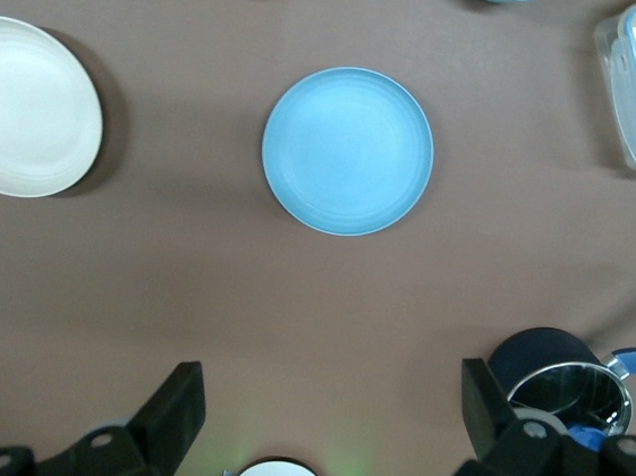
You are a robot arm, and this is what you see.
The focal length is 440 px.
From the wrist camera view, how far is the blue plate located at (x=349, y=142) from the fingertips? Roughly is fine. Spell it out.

Three hundred ninety-three millimetres.

